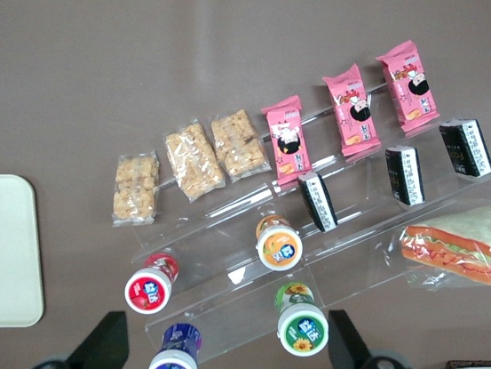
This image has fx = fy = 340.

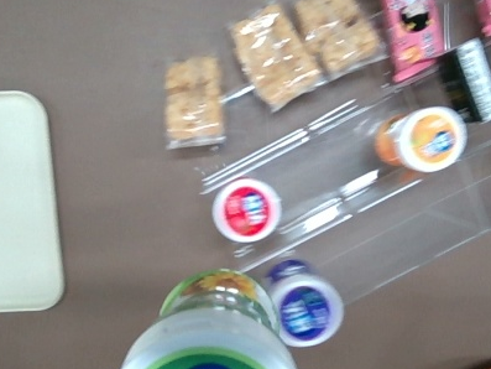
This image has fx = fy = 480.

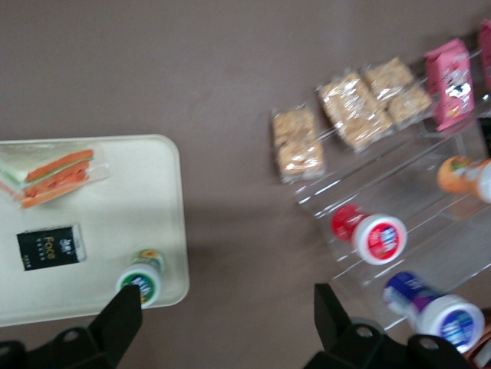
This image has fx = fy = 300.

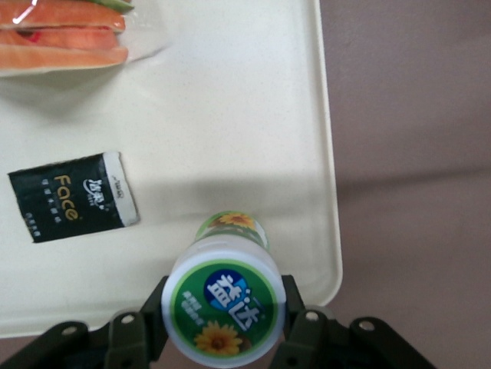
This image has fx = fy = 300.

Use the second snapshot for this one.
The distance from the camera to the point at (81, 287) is 59.0 cm.
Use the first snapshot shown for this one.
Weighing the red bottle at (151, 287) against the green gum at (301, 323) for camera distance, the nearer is the green gum.
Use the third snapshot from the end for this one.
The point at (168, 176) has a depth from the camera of 58.4 cm.
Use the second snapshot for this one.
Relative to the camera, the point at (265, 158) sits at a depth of 58.4 cm.
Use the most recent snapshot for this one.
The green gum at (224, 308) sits 12.2 cm from the camera.
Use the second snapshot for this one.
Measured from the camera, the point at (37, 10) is 57.1 cm away.
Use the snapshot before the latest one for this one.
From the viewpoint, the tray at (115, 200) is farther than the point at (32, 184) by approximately 10.5 cm.
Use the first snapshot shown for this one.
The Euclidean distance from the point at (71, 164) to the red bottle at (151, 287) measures 28.2 cm.
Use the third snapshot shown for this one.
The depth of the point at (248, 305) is 49.7 cm.
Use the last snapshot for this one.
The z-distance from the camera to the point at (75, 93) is 21.4 cm.
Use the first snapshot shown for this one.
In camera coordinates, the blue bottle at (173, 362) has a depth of 36.5 cm.
